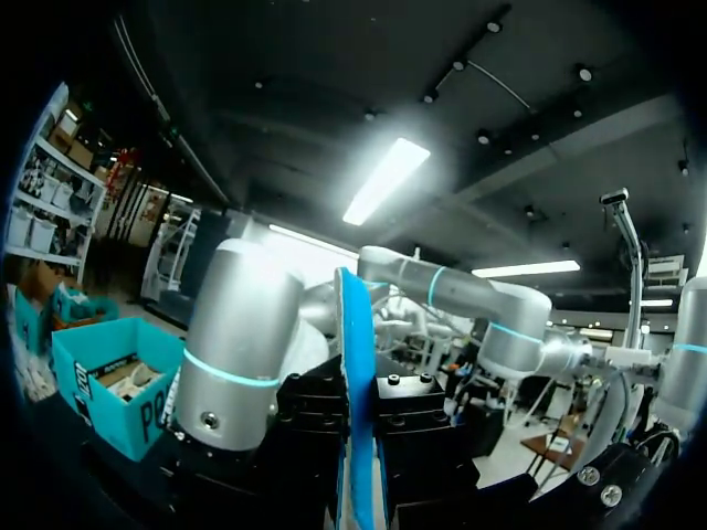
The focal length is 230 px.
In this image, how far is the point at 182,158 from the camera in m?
2.795

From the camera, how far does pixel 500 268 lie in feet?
11.514

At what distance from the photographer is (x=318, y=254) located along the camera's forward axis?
445.2cm

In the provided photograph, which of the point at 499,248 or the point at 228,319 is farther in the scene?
the point at 499,248

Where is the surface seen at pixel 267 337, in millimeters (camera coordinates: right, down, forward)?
(-73, 52, 170)

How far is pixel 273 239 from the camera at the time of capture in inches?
169.93

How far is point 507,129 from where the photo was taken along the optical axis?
4.677 ft

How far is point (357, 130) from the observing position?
6.943ft

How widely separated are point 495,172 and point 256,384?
7.483 feet

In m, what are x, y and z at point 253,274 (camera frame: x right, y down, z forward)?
(-0.081, 0.002, 0.165)

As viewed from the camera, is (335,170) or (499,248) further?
(499,248)

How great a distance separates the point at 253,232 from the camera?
4248 mm

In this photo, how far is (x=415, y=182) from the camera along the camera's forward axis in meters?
2.638

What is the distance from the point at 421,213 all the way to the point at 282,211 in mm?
2567

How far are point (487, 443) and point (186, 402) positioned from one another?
7.824ft

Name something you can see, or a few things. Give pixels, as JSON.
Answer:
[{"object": "insole", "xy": [357, 363]}]

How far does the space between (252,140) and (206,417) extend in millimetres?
3309

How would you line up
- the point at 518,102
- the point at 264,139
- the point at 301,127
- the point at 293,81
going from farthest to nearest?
the point at 264,139 → the point at 301,127 → the point at 293,81 → the point at 518,102
